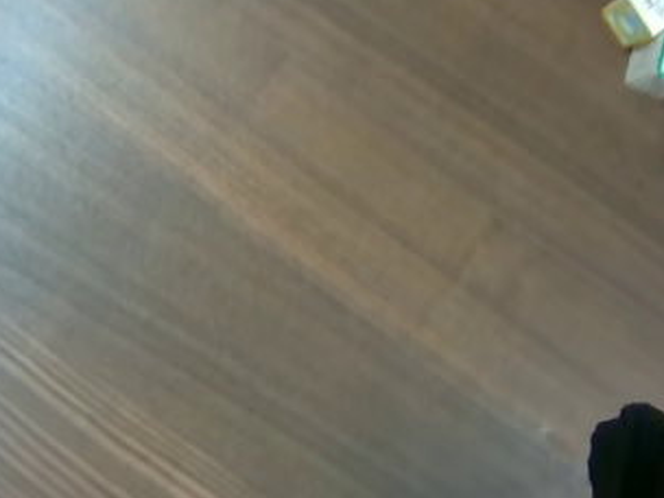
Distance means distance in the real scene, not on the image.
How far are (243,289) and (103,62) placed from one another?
0.517 feet

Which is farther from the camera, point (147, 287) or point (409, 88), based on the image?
point (409, 88)

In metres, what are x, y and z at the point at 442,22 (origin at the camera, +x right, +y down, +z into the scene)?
(0.070, -0.145, 0.453)

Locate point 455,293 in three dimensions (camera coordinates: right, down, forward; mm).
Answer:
(75, 27, 453)

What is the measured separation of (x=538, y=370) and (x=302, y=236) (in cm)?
17.3

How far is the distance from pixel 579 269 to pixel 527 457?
0.403ft

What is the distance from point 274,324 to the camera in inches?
16.75

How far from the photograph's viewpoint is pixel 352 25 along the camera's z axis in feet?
1.437

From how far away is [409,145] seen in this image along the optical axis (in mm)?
447

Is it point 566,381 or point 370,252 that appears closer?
point 370,252

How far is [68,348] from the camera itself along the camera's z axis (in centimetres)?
39.7

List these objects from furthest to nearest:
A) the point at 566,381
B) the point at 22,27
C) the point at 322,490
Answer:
the point at 566,381
the point at 322,490
the point at 22,27

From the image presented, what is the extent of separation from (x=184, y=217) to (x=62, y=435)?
0.464 ft

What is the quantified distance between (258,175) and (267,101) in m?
0.046

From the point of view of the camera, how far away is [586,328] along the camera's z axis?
0.474 m

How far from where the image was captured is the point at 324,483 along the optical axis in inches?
17.03

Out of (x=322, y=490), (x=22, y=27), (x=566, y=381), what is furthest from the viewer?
(x=566, y=381)

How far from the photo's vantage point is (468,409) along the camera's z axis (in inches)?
17.90

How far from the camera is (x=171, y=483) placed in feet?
1.350

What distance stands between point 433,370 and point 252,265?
0.425 ft

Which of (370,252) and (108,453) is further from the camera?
(370,252)

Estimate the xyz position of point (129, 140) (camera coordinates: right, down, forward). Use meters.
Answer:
(-0.119, -0.064, 0.405)

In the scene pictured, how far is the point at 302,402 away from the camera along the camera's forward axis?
16.91 inches
